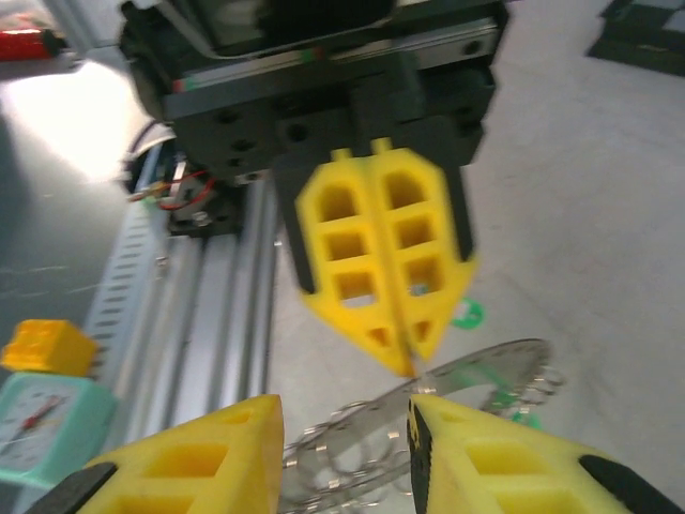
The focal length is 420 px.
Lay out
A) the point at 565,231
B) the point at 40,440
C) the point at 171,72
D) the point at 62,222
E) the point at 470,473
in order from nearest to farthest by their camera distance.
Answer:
the point at 470,473, the point at 40,440, the point at 171,72, the point at 565,231, the point at 62,222

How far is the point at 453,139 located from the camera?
113 millimetres

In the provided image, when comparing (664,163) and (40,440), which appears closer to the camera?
(40,440)

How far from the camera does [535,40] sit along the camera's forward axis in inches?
19.07

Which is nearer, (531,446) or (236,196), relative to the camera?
(531,446)

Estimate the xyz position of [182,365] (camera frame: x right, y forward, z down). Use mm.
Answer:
(-110, 296, 76)

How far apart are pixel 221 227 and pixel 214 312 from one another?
3.10 inches

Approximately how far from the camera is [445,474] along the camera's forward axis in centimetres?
6.2

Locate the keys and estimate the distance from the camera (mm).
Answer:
(465, 314), 291 mm

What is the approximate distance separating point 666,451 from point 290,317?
236mm

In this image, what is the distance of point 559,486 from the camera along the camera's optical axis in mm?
57

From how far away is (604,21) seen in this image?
1.386ft

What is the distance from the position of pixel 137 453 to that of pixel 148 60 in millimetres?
304

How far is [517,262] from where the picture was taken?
31.1cm

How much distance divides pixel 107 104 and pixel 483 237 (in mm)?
475

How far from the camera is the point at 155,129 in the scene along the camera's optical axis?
465 millimetres

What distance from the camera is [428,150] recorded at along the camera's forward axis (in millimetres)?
113

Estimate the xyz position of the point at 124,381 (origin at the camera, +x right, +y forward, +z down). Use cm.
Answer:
(-14.9, 29.2, 8.6)
